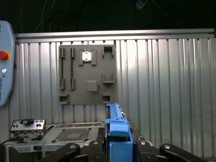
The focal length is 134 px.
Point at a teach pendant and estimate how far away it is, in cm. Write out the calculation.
Location: (5, 64)
Edges: (7, 22), (7, 98)
Size in pixels = 98 - 22 = 76 px
Actual size ≈ 26.6 cm
Depth = focal length · actual size / size in pixels = 134 · 26.6 / 76 = 46.9 cm
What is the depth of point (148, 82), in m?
0.500
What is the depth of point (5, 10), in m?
1.328
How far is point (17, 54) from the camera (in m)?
0.489
